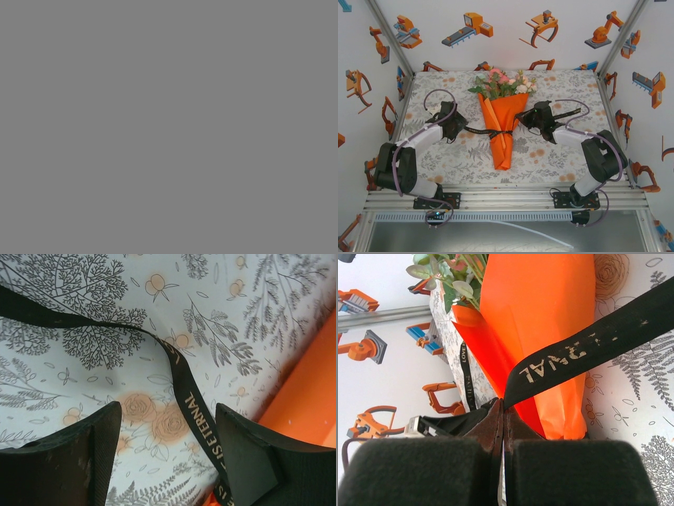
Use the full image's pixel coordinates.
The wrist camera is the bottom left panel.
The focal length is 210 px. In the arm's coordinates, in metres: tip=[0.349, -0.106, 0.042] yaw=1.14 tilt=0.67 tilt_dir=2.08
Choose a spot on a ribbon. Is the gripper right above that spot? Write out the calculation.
Ribbon: pixel (186, 396)
Going straight down, the gripper lands at: (153, 392)
Error right in the picture ≈ 0.031 m
Error up in the picture ≈ -0.009 m
Picture right, in the arm's axes = (cos(yaw), sin(yaw)) = (cos(1.14), sin(1.14)) = (0.418, 0.909)
Picture up, in the arm's axes = (-sin(yaw), cos(yaw)) = (-0.909, 0.418)
Move = error right × picture right + error up × picture up = 0.031 × (0.418, 0.909) + (-0.009) × (-0.909, 0.418) = (0.021, 0.024) m
Goal = tip + move = (0.349, -0.106) + (0.021, 0.024) = (0.370, -0.082) m
Length of the move = √(0.021² + 0.024²) = 0.032 m
Lined up (within 0.02 m)? 0.032 ≥ 0.02, so no
